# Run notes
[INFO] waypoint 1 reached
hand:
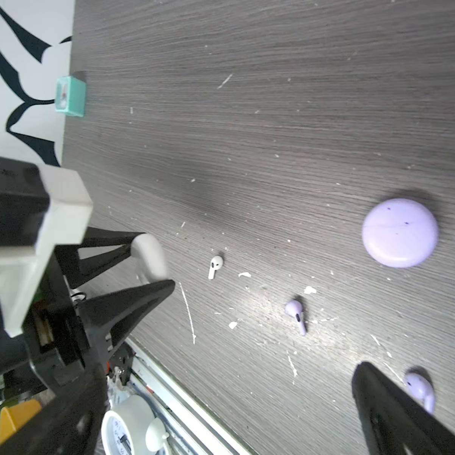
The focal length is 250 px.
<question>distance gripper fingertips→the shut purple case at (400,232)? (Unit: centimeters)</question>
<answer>Roughly 16.3 centimetres.</answer>
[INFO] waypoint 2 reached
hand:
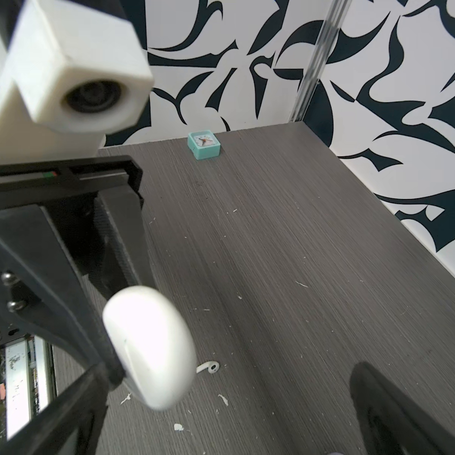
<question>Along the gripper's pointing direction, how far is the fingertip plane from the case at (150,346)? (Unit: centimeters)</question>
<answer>Estimated 0.6 centimetres.</answer>
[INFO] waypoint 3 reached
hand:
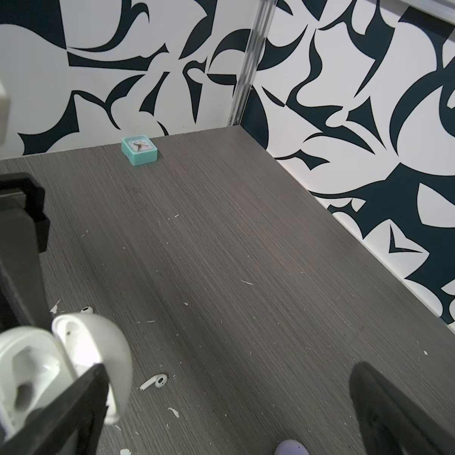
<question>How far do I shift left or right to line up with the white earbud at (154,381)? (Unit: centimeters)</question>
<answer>Looks like 9.6 centimetres to the left.</answer>
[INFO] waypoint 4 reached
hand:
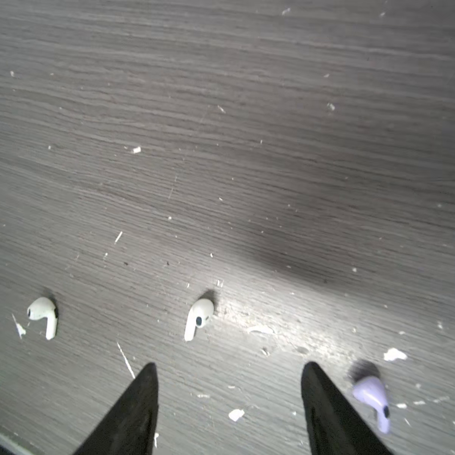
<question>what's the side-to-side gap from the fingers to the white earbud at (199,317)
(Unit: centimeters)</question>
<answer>1.8 centimetres to the left.</answer>
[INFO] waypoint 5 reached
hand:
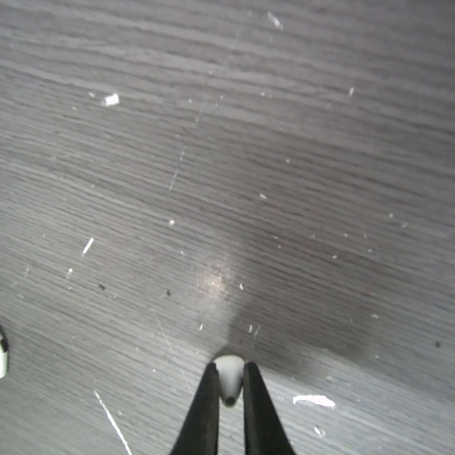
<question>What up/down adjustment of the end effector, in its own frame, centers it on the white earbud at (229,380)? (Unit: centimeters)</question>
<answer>Should be 0.3 centimetres down.</answer>
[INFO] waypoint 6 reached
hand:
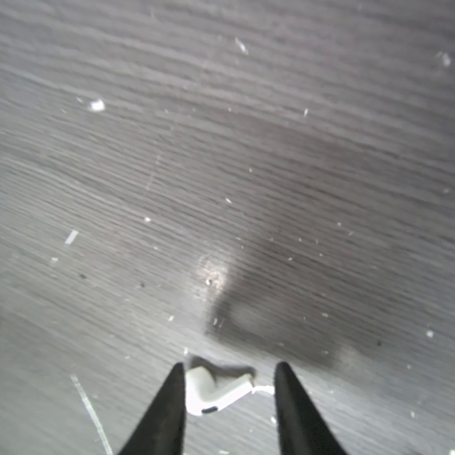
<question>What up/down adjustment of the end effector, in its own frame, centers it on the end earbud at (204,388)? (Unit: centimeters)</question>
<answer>About 2.2 centimetres down.</answer>
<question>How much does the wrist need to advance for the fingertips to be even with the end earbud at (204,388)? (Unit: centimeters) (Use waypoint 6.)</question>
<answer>I'd say 1.0 centimetres.</answer>
